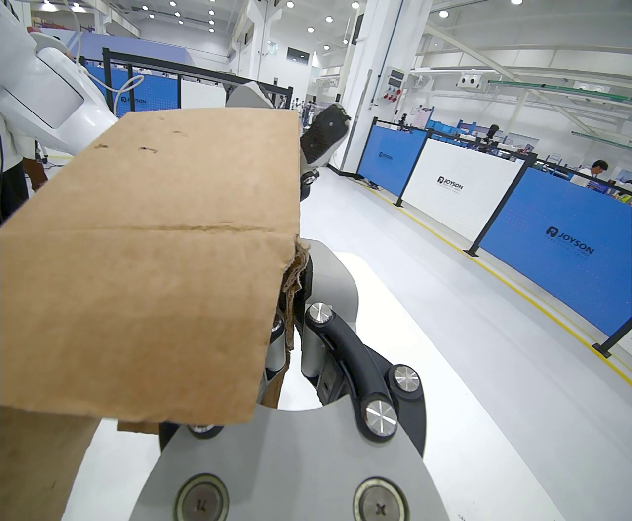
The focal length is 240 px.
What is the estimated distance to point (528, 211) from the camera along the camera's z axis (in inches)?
86.08

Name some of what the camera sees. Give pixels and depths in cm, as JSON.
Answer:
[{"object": "carton", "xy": [163, 256], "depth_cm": 5.9}]

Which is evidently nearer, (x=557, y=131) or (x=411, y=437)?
(x=411, y=437)

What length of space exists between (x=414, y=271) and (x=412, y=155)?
209.8cm

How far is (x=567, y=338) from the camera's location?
1697mm

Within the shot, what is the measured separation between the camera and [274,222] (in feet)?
0.221

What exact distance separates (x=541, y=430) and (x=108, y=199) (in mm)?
1749

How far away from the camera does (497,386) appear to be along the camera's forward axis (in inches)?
48.44

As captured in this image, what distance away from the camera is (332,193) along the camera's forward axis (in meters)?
3.378

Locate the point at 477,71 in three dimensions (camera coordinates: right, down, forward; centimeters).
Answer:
(333.0, -365.5, 437.8)

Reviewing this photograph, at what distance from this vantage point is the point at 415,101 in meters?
5.143

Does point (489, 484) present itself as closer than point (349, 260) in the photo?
Yes

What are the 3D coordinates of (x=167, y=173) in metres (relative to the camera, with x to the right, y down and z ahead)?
(-0.046, -0.028, 0.078)

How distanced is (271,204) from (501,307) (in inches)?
95.25

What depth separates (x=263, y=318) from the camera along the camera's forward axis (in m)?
0.054

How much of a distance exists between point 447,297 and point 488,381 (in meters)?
0.675

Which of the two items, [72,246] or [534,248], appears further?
[534,248]

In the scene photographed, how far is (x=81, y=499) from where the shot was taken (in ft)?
0.658
